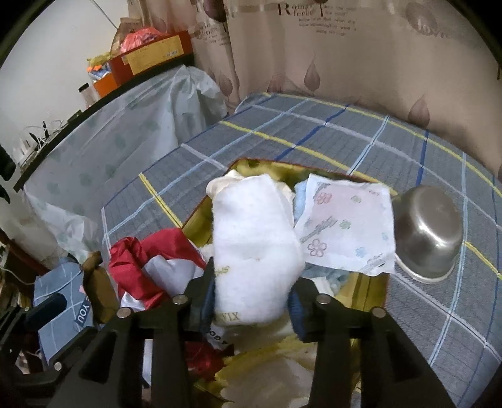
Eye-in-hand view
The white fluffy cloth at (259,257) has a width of 0.046 metres.
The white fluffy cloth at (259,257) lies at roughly 0.096 metres from the camera.
